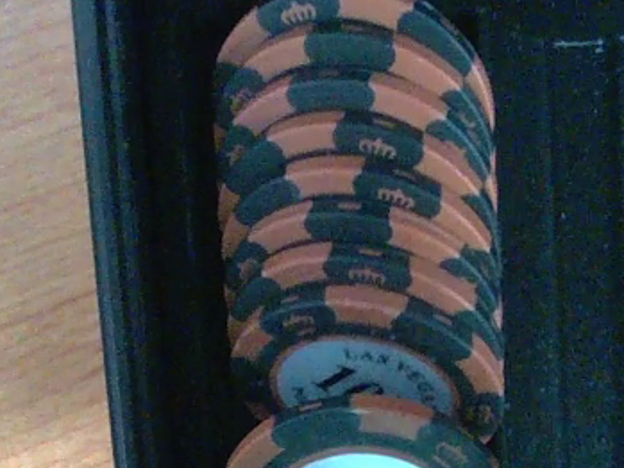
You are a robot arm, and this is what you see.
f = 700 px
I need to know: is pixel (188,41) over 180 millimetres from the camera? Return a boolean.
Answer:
false
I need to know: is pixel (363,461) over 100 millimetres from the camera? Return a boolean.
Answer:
false
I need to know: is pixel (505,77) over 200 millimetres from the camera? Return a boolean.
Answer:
false
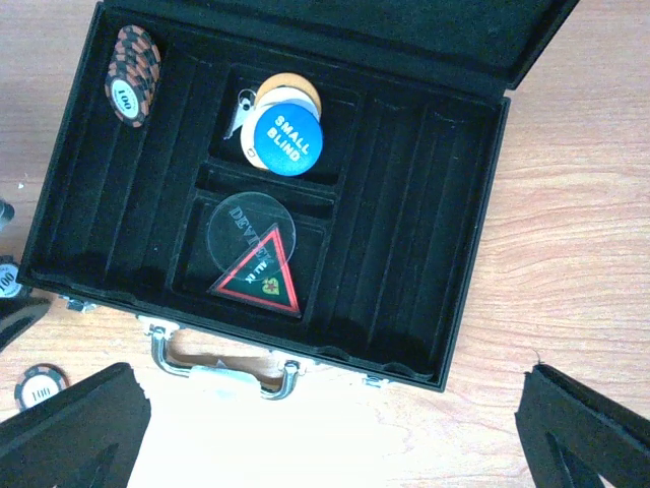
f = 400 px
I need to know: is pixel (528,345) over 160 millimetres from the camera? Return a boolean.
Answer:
true
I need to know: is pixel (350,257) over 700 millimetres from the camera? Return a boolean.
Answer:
false
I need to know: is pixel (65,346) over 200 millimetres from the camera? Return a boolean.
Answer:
true
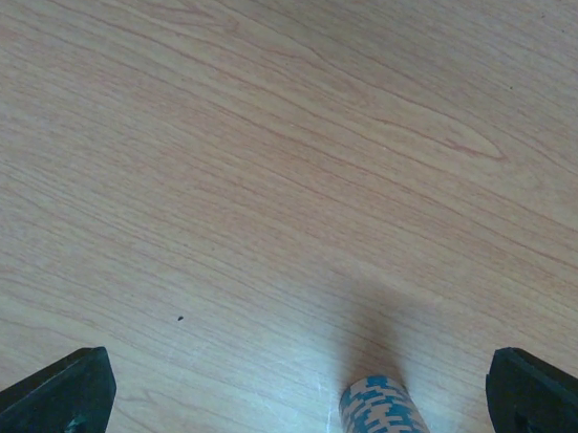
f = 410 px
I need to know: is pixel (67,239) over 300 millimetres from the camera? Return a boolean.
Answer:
false
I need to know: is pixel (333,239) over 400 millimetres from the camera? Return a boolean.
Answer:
false
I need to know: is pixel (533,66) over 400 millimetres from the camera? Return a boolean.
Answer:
false
